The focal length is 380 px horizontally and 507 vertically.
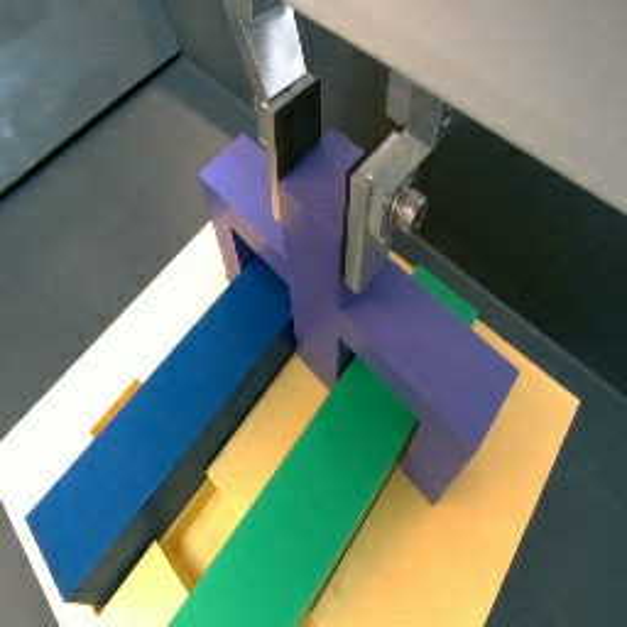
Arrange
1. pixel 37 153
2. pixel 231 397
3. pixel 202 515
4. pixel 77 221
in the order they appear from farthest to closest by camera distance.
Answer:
pixel 37 153
pixel 77 221
pixel 202 515
pixel 231 397

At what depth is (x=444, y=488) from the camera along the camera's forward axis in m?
0.171

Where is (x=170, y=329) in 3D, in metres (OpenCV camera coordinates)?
(-0.083, 0.007, 0.234)

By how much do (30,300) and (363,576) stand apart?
311mm

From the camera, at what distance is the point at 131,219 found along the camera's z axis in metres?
0.346

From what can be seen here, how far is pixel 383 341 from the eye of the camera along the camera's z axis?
15.4cm

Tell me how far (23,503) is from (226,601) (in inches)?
4.92

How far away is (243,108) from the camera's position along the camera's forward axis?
0.396 meters

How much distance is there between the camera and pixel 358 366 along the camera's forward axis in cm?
18.6

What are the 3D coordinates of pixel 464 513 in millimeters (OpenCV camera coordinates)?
(75, 72, 182)

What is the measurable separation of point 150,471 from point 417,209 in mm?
142

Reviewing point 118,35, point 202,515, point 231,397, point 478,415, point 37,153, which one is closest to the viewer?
point 478,415

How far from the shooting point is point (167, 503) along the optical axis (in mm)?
183

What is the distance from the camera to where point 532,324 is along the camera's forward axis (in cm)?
27.6

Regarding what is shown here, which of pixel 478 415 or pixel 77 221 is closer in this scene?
pixel 478 415

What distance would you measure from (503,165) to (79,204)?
358mm

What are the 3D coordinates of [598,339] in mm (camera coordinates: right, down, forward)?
(191, 13, 248)

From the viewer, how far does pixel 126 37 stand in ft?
1.346

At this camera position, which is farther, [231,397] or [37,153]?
[37,153]

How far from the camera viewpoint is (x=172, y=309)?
0.239m

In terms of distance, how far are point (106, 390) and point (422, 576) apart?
18.4cm

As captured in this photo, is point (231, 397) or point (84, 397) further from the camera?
point (84, 397)

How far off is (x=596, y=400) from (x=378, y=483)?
185 millimetres
